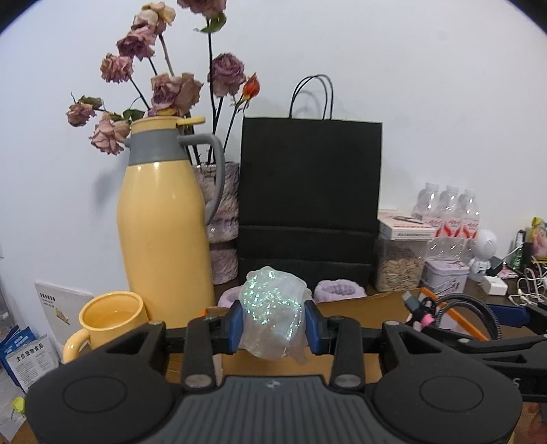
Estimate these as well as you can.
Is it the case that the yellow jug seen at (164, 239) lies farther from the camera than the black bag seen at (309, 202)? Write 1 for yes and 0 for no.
0

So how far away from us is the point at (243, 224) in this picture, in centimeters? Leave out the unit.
46.9

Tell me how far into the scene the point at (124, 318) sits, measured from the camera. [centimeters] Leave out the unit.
30.5

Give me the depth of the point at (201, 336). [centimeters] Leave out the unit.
8.7

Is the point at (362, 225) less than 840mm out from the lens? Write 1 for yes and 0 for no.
1

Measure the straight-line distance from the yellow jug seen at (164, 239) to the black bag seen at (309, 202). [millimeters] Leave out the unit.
256

